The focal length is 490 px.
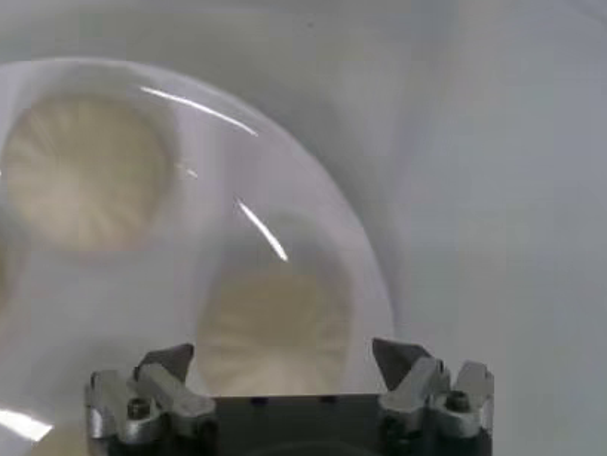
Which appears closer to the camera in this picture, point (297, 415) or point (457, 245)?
point (297, 415)

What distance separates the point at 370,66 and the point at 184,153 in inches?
5.11

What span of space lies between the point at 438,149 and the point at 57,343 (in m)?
0.25

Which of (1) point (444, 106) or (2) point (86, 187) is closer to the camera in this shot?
(2) point (86, 187)

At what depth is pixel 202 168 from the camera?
0.28 meters

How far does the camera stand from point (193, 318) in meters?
0.27

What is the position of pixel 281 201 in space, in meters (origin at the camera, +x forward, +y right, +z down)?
(0.284, -0.013, -0.015)

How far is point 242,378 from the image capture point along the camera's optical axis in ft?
0.87

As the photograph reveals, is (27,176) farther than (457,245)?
No

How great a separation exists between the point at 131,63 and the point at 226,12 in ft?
0.24

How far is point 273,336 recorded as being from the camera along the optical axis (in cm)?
26.3

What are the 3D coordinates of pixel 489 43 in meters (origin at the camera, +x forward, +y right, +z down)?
(0.335, 0.122, -0.121)

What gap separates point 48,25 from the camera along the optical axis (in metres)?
0.27

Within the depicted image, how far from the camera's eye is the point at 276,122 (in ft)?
0.97

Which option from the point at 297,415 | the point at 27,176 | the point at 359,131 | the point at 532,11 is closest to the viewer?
the point at 297,415

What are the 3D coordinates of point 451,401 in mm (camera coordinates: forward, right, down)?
(153, 46, 54)

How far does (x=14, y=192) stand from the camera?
251 mm

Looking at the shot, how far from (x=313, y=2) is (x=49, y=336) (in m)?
0.25

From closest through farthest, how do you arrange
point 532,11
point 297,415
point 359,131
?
1. point 297,415
2. point 359,131
3. point 532,11

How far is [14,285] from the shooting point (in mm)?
249

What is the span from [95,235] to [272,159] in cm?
10.6

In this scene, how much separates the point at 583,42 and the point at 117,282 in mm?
344

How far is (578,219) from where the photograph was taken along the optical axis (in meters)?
0.33
